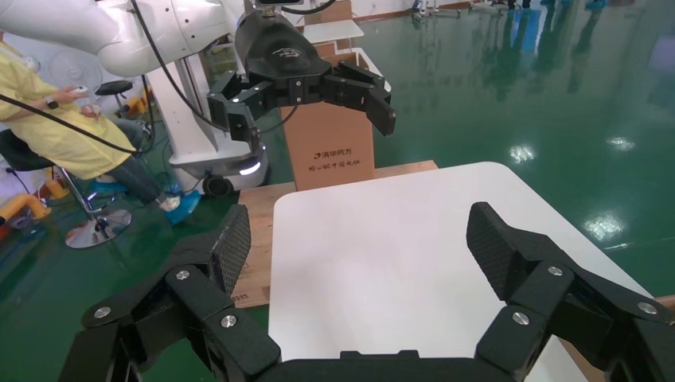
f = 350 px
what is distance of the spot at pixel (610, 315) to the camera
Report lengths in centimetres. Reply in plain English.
Measured from the camera, the spot at pixel (610, 315) is 8.9 cm away.

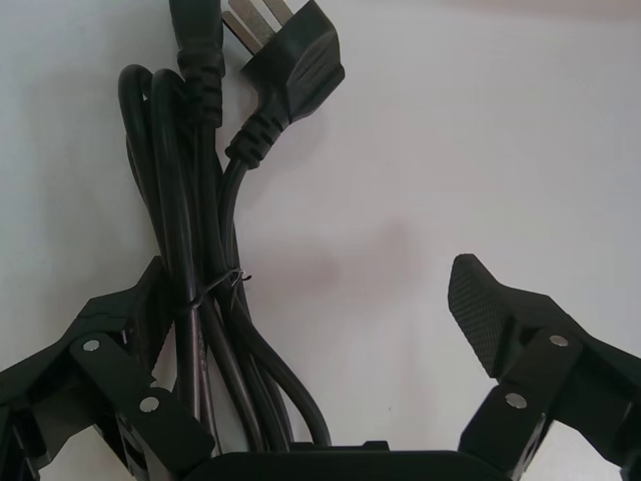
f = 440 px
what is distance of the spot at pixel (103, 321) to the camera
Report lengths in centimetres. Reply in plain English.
Measured from the camera, the spot at pixel (103, 321) is 10.3 cm away.

